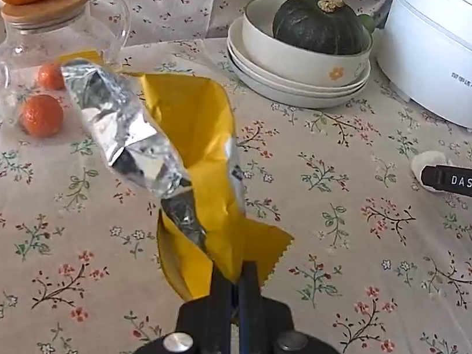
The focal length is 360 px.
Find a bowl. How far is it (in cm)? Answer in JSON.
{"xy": [314, 69], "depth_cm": 33.9}
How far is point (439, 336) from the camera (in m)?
0.228
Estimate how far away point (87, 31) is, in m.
0.292
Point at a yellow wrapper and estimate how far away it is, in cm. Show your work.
Location: (189, 108)
Edges: (195, 76), (231, 281)
Size in pixels = √((231 - 195)² + (281 - 76)²) = 208 px
Actual size ≈ 7.0 cm
Distance from the camera = focal length · actual size / size in pixels = 360 · 7.0 / 208 = 12.1 cm
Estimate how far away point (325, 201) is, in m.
0.305
